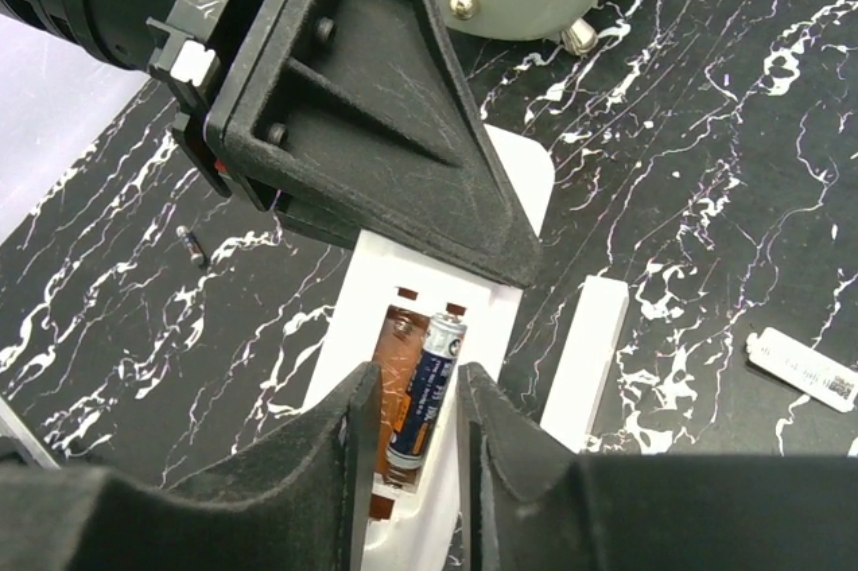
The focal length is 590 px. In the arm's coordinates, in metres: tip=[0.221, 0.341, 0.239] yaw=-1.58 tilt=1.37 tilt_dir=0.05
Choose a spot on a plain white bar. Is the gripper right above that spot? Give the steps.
Plain white bar: pixel (597, 323)
Spot straight below the gripper: (420, 381)
Error right in the image: about 0.044 m
Error up in the image: about 0.096 m
Image right, in the arm's axes = (cos(yaw), sin(yaw)) = (cos(-1.58), sin(-1.58)) = (-0.009, -1.000)
Image up, in the arm's axes = (-sin(yaw), cos(yaw)) = (1.000, -0.009)
Move = error right * image right + error up * image up = 0.044 * (-0.009, -1.000) + 0.096 * (1.000, -0.009) = (0.096, -0.045) m
Target = tip + move = (0.221, 0.341) + (0.096, -0.045) = (0.317, 0.296) m
Length of the move = sqrt(0.096^2 + (-0.045)^2) = 0.106 m
Lined up (within 0.02 m)? 0.106 >= 0.02, so no
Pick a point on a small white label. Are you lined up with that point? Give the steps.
Small white label: pixel (779, 354)
Spot straight below the gripper: (420, 381)
Error right in the image: about 0.141 m
Error up in the image: about 0.073 m
Image right, in the arm's axes = (cos(yaw), sin(yaw)) = (cos(-1.58), sin(-1.58)) = (-0.009, -1.000)
Image up, in the arm's axes = (-sin(yaw), cos(yaw)) = (1.000, -0.009)
Move = error right * image right + error up * image up = 0.141 * (-0.009, -1.000) + 0.073 * (1.000, -0.009) = (0.072, -0.142) m
Target = tip + move = (0.221, 0.341) + (0.072, -0.142) = (0.293, 0.199) m
Length of the move = sqrt(0.072^2 + (-0.142)^2) = 0.159 m
Lined up (within 0.02 m)? 0.159 >= 0.02, so no
